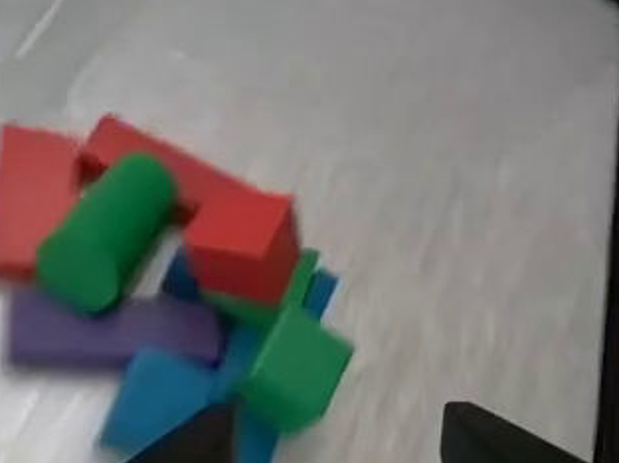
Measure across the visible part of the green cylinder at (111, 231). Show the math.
Real size ~ 2.8 cm
Opposite edges: (74, 206), (144, 253)
Size in pixels = sqrt((144 - 74)**2 + (253 - 206)**2) = 84 px
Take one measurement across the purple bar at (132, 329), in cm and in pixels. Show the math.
Real size ~ 7.4 cm
Opposite edges: (8, 326), (220, 332)
Size in pixels = sqrt((220 - 8)**2 + (332 - 326)**2) = 212 px
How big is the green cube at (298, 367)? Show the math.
Real size ~ 3.8 cm
Opposite edges: (269, 421), (321, 326)
Size in pixels = sqrt((321 - 269)**2 + (421 - 326)**2) = 108 px
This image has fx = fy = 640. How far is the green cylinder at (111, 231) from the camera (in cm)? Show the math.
Depth = focal length * real size / size in pixels = 640 * 2.8 / 84 = 21.3 cm
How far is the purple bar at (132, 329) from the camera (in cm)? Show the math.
Depth = focal length * real size / size in pixels = 640 * 7.4 / 212 = 22.3 cm
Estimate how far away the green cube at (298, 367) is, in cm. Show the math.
Depth = focal length * real size / size in pixels = 640 * 3.8 / 108 = 22.5 cm
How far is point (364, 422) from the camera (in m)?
0.267
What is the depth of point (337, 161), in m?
0.320
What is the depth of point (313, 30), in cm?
35.3
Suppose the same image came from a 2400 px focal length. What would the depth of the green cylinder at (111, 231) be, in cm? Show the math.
Depth = focal length * real size / size in pixels = 2400 * 2.8 / 84 = 80.0 cm
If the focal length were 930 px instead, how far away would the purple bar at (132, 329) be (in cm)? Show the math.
Depth = focal length * real size / size in pixels = 930 * 7.4 / 212 = 32.5 cm
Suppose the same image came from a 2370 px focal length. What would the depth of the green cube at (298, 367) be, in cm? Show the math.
Depth = focal length * real size / size in pixels = 2370 * 3.8 / 108 = 83.4 cm
